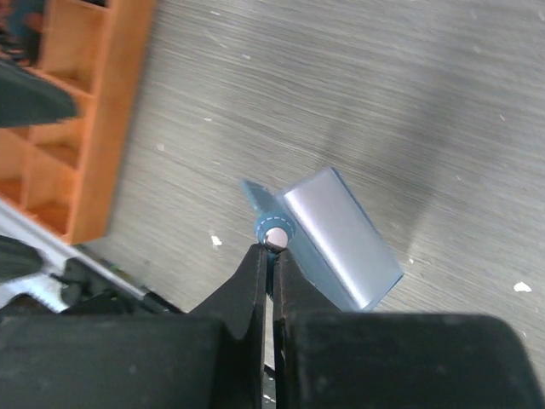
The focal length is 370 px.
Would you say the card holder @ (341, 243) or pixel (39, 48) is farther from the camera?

pixel (39, 48)

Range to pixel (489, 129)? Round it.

0.28m

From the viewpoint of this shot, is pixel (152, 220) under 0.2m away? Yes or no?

no

